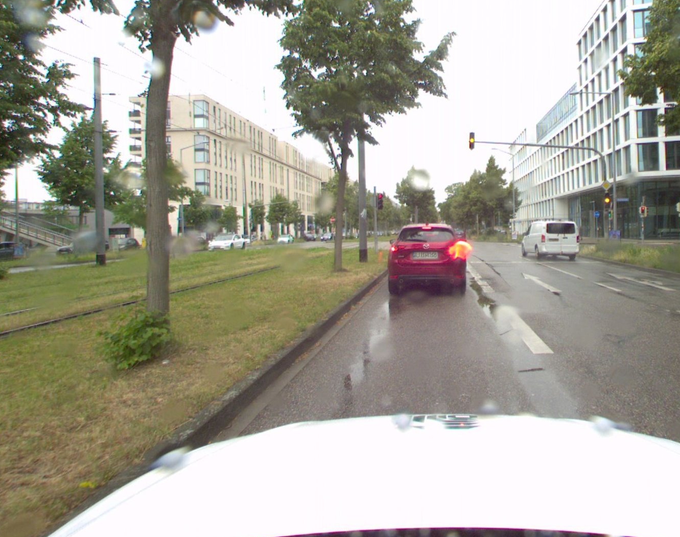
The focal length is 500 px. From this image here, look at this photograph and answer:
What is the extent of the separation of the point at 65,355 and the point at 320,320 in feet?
10.1

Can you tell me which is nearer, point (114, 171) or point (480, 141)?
point (480, 141)

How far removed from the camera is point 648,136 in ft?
146

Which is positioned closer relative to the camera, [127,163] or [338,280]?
[338,280]

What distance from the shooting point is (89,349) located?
6907 mm

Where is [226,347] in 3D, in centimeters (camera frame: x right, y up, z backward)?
(-126, -89, -627)

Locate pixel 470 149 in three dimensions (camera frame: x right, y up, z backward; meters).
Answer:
(6.66, 5.90, -23.79)

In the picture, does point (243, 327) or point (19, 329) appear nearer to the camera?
point (243, 327)

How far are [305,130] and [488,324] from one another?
920cm

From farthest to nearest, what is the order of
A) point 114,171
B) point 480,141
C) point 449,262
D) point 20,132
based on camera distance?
point 114,171 > point 480,141 > point 20,132 > point 449,262

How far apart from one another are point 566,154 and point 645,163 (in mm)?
26821

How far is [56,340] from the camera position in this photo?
24.7ft

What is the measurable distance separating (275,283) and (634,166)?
45.7 metres

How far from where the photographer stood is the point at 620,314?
7.87 meters

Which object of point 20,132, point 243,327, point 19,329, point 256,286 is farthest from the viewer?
point 20,132

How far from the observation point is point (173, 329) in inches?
229

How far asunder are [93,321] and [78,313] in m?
1.33

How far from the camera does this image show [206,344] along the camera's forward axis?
6.44 metres

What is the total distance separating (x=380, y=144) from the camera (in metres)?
17.0

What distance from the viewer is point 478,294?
36.5 ft

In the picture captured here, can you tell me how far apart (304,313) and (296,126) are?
36.4ft

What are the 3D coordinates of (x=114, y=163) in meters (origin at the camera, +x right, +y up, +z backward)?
(-16.32, 7.99, -40.39)

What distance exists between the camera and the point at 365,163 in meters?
20.3
